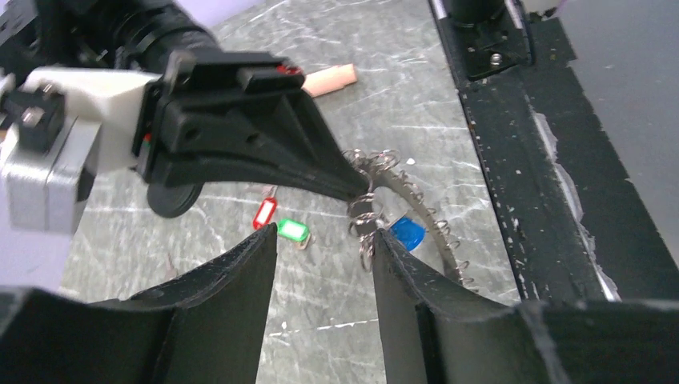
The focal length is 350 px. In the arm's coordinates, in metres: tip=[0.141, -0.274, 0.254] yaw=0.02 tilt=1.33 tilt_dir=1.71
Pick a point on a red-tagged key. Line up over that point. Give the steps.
Red-tagged key: pixel (267, 208)
Going straight down, the gripper lands at: (430, 301)
Error right in the image ~ -0.206 m
Error up in the image ~ 0.128 m
Image right, in the arm's axes = (cos(yaw), sin(yaw)) = (cos(0.02), sin(0.02)) = (1.000, 0.020)
Image up, in the arm's axes = (-sin(yaw), cos(yaw)) = (-0.020, 1.000)
Move = error right * image right + error up * image up = -0.206 * (1.000, 0.020) + 0.128 * (-0.020, 1.000) = (-0.209, 0.124) m
New position = tip + move = (0.141, -0.274) + (-0.209, 0.124) = (-0.068, -0.150) m
Length of the move = sqrt((-0.209)**2 + 0.124**2) = 0.243 m
Lined up before the move (within 0.02 m)? 0.243 >= 0.02, so no
